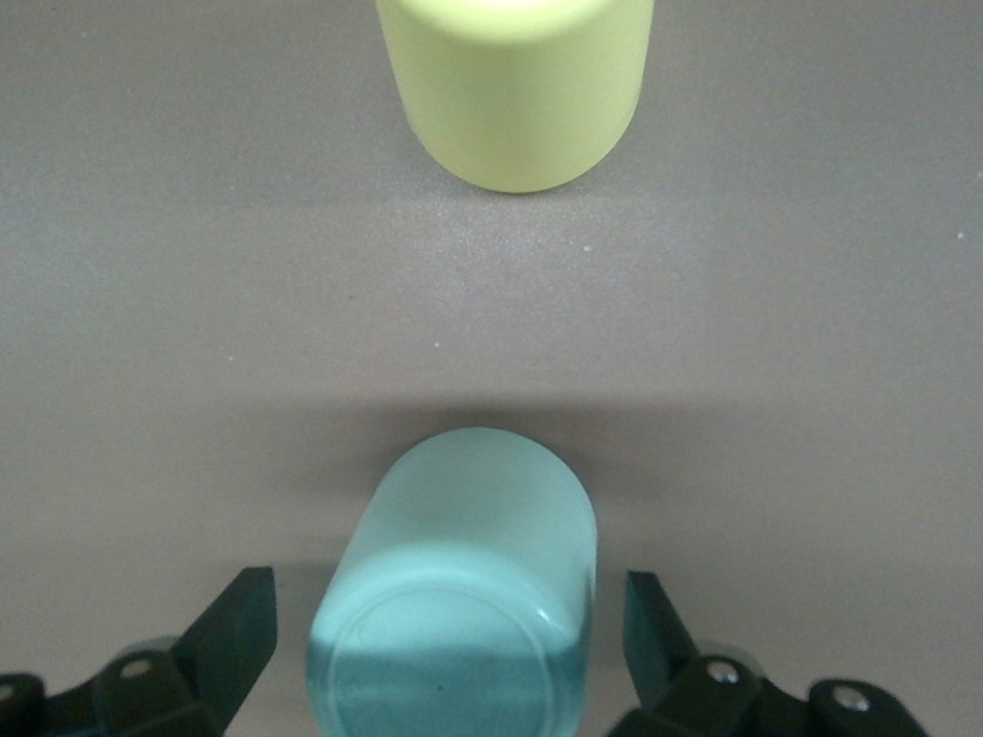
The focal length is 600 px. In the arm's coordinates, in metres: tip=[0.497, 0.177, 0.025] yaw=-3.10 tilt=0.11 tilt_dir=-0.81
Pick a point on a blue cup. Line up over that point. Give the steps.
Blue cup: pixel (452, 625)
Spot straight below the gripper: (456, 587)
Gap right in the image ≈ 0.006 m
Gap up in the image ≈ 0.013 m, after correcting for the viewing angle (in raw pixels, the point is below the landing spot)
Image right, in the arm's axes = (cos(yaw), sin(yaw)) = (cos(-3.10), sin(-3.10)) = (-0.999, -0.042)
Image up, in the arm's axes = (-sin(yaw), cos(yaw)) = (0.042, -0.999)
Move = gap right · image right + gap up · image up = 0.006 · (-0.999, -0.042) + 0.013 · (0.042, -0.999) = (-0.005, -0.013) m
New position = tip + move = (0.497, 0.177) + (-0.005, -0.013) = (0.492, 0.164) m
Distance to move = √((-0.005)² + (-0.013)²) = 0.014 m
Already lined up (within 0.02 m)? 0.014 < 0.02, so yes
